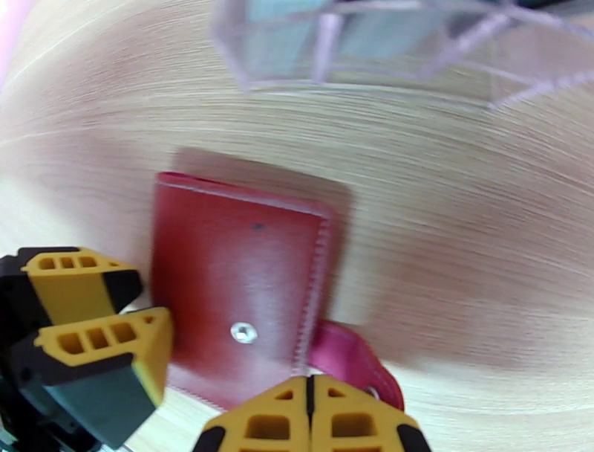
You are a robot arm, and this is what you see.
**Question:** For my depth test, please say which of the card holder at pixel 237,290 and pixel 112,9 is the farther object.
**Answer:** pixel 112,9

**Question:** For my depth test, please say which of pixel 230,373 and pixel 493,346 is the farther object.
**Answer:** pixel 230,373

**Question:** For my depth test, please say which of pixel 95,337 and pixel 214,15 is the farther object.
**Answer:** pixel 214,15

**Question:** Estimate the real-world distance between pixel 493,346 and the card holder at pixel 237,290.
**Answer:** 3.8 inches

